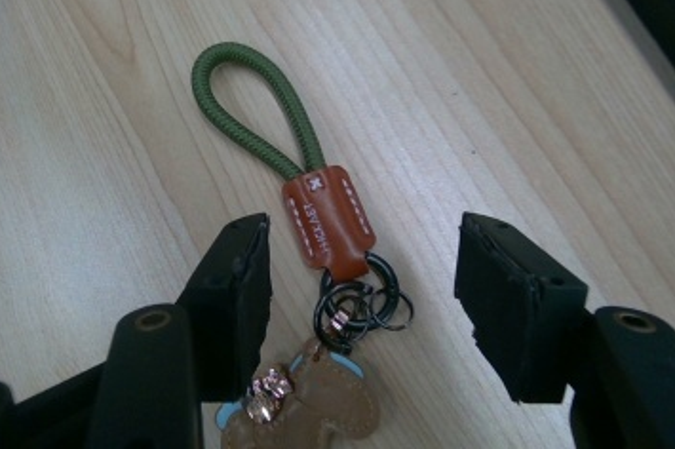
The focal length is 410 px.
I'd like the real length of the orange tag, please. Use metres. Approximately 0.039 m.
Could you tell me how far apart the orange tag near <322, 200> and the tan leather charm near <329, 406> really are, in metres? Approximately 0.069 m.
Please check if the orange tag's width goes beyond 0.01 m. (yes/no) Yes.
